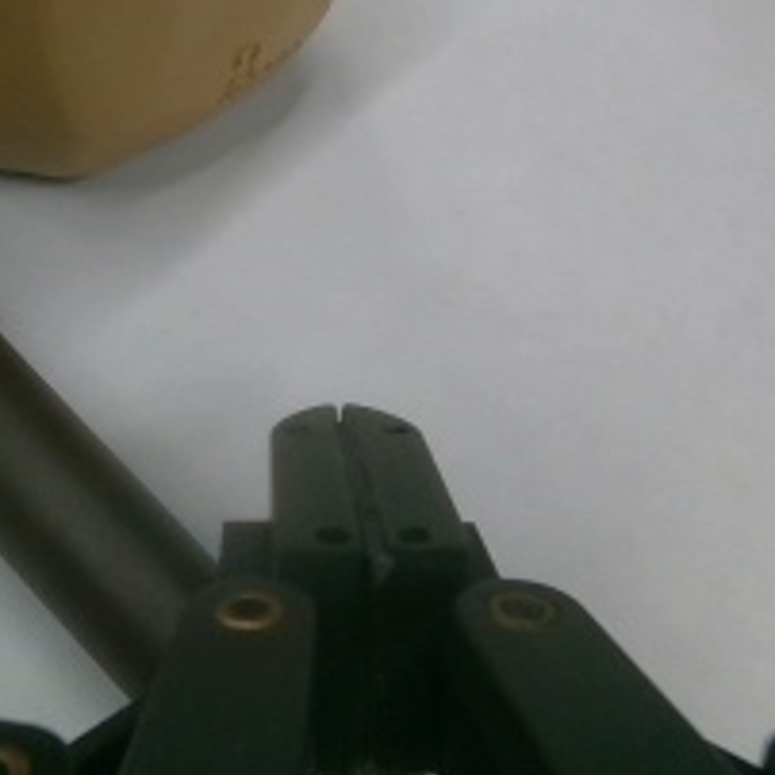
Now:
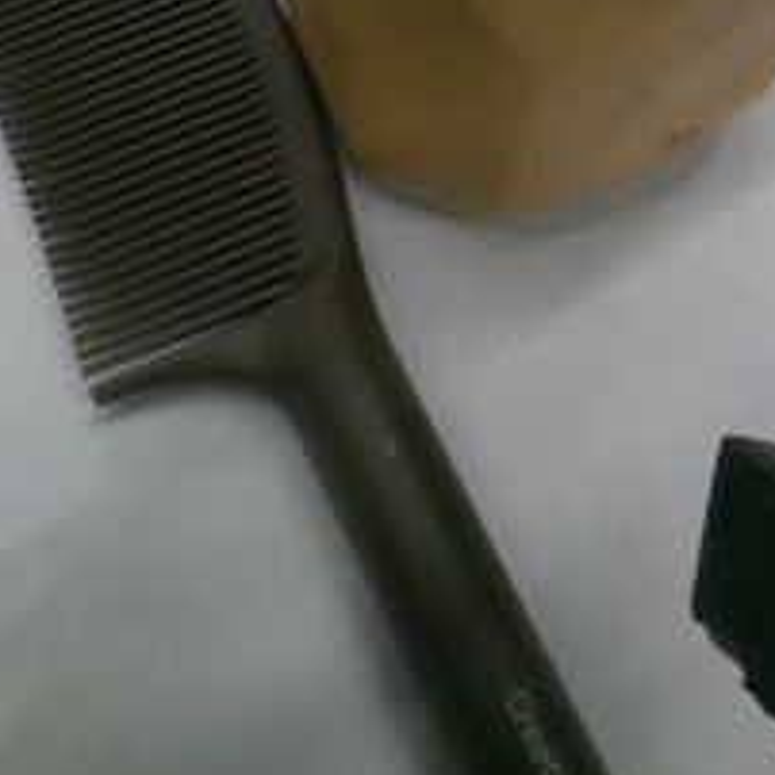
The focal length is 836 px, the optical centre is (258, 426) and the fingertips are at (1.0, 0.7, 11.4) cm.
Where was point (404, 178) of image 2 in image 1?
out of view
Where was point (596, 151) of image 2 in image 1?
[152, 65]
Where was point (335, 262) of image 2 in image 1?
out of view
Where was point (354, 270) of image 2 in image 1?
out of view
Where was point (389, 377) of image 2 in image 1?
out of view
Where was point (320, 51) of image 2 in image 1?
out of view
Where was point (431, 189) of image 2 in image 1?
[4, 150]
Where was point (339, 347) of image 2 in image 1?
out of view
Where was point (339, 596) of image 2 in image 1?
out of view
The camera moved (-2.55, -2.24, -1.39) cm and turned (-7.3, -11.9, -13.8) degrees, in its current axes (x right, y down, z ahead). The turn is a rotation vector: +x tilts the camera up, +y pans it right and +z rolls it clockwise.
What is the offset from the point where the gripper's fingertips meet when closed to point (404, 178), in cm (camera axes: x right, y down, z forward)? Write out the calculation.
Same point in image 1: out of view, so can't triangulate
Depth by eye ≈ 13.2 cm
Right of the camera = (x − centre x) × depth / focal length = (404 − 258) × 13.2 / 836 = 2.3 cm
Down from the camera = (y − centre y) × depth / focal length = (178 − 426) × 13.2 / 836 = -3.9 cm
Offset = (right, down, depth) − fingertips = (2.3, -3.9, 13.2) − (1.0, 0.7, 11.4) = (1.3, -4.6, 1.8) cm
Between the fingers? no
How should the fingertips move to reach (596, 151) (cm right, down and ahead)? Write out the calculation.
Same point in image 1: (152, 65)
Lens distortion: small
Corrected for the turn = (152, 65) rotated by (7.3, 11.9, 13.8) degrees = (433, -66)
Parallax in y = -66 − 151 = -217 px
Pixels from centre = -66 − 426 = -492 px
Depth = (focal length × move down − pixels from centre × move ahead) / parallax = (836 × (-2.24) − (-492) × (-1.39)) / (-217) = (-1872.64 − 683.88) / (-217) = -2556.52 / (-217) = 11.8 cm
Right of the camera = (x − centre x) × depth / focal length = (596 − 258) × 11.8 / 836 = 4.8 cm
Down from the camera = (y − centre y) × depth / focal length = (151 − 426) × 11.8 / 836 = -3.9 cm
Offset = (right, down, depth) − fingertips = (4.8, -3.9, 11.8) − (1.0, 0.7, 11.4) = (3.8, -4.6, 0.4) cm
Between the fingers? no
